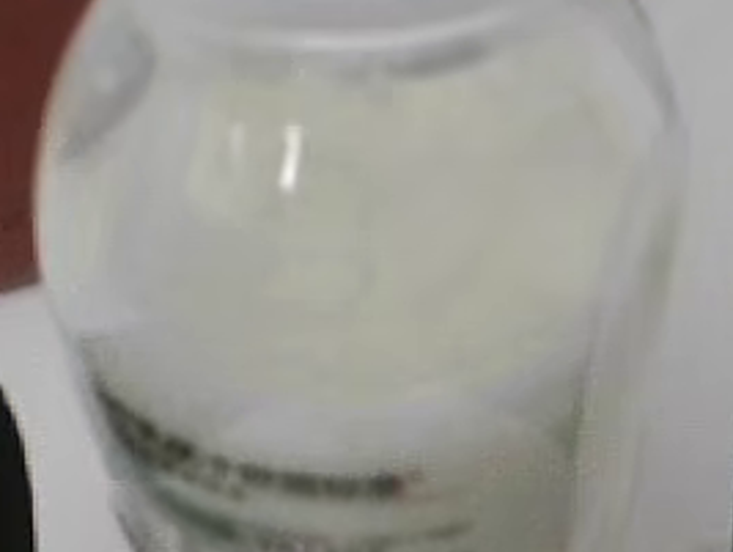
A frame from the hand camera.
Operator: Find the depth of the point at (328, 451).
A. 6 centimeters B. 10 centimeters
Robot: B
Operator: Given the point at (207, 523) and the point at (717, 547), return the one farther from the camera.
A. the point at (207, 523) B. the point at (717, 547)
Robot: B
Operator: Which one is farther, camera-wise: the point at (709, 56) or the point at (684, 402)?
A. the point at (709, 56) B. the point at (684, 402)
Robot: A
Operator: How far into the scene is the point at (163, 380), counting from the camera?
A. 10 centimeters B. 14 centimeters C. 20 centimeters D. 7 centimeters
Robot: A
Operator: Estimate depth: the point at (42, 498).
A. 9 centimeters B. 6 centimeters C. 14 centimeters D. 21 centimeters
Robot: D
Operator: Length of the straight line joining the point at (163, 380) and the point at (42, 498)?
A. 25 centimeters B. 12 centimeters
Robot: B
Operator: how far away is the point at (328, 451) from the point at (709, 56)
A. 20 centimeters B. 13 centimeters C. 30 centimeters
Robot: A
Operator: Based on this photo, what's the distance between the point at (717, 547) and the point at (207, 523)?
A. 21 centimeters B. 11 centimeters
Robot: B
